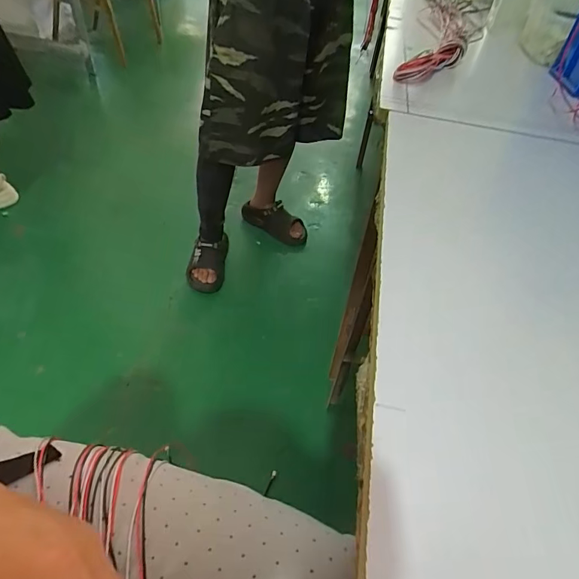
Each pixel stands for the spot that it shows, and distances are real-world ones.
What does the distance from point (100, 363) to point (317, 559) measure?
3.539 feet

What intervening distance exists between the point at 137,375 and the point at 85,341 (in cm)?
20.4

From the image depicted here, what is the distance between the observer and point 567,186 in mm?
723

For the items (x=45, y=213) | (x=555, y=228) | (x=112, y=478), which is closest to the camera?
(x=112, y=478)

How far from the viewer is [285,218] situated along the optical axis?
1.632 m

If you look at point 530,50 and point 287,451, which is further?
point 287,451

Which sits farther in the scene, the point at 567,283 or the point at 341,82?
the point at 341,82

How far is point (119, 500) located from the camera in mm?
359

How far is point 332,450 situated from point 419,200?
26.90 inches

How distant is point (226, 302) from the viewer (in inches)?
55.90

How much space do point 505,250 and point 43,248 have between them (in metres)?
1.496

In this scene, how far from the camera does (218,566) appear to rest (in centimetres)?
32.3

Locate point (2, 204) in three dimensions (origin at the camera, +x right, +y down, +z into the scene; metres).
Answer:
(-1.082, -0.319, 1.592)

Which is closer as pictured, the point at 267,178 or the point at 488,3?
the point at 488,3

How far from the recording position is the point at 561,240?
0.799m

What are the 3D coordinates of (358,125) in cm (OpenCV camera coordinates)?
(35.1, -83.4, 214.9)

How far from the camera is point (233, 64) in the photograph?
1.026m

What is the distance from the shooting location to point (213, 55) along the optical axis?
1041 millimetres

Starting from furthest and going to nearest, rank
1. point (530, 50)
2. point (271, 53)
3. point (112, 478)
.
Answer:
point (271, 53)
point (530, 50)
point (112, 478)

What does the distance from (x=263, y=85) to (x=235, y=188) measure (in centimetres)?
79.6

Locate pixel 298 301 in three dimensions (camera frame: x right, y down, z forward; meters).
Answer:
(0.029, 0.040, 1.395)

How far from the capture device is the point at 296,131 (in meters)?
1.222

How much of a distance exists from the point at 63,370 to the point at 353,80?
2.194 meters
